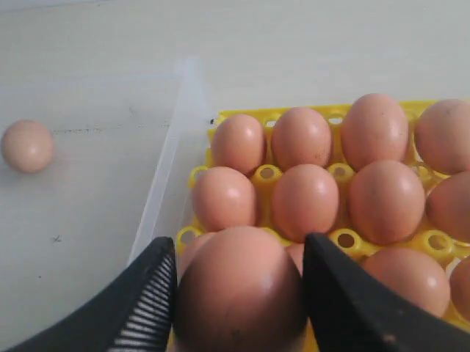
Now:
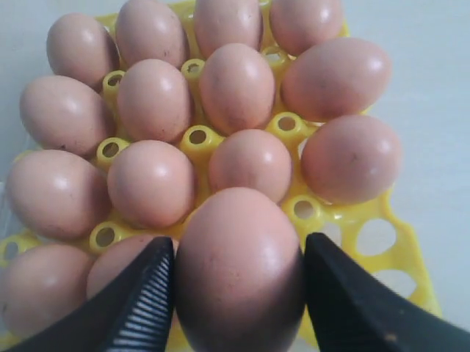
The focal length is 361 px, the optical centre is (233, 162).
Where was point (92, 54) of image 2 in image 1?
[252, 149]
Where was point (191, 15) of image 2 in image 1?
[338, 122]
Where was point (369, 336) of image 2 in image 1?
on the gripper
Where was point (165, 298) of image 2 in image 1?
on the gripper
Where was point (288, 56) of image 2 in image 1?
[436, 172]
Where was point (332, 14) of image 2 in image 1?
out of view
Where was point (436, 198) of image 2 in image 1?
out of view
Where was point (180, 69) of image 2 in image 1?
[325, 169]
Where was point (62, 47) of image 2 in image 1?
[230, 140]
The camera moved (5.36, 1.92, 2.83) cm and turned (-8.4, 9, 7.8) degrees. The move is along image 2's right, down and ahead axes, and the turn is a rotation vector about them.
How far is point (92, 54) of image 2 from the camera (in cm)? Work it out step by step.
In image 1: (252, 149)
Lens distortion: small
Corrected for the turn = (252, 149) rotated by (8.4, -9, -7.8) degrees = (189, 97)
Disparity in x = 189 - 92 = 97 px
Pixels from centre = 189 - 233 = -44 px
Depth = (focal length * move right - pixels from centre * move ahead) / disparity = (361 * 5.36 - (-44) * 2.83) / 97 = (1934.96 - (-124.52)) / 97 = 2059.48 / 97 = 21.2 cm
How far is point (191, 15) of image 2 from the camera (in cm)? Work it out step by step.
In image 1: (338, 122)
Lens distortion: small
Corrected for the turn = (338, 122) rotated by (8.4, -9, -7.8) degrees = (271, 59)
Disparity in x = 271 - 191 = 80 px
Pixels from centre = 271 - 233 = 38 px
Depth = (focal length * move right - pixels from centre * move ahead) / disparity = (361 * 5.36 - 38 * 2.83) / 80 = (1934.96 - 107.54) / 80 = 1827.42 / 80 = 22.8 cm
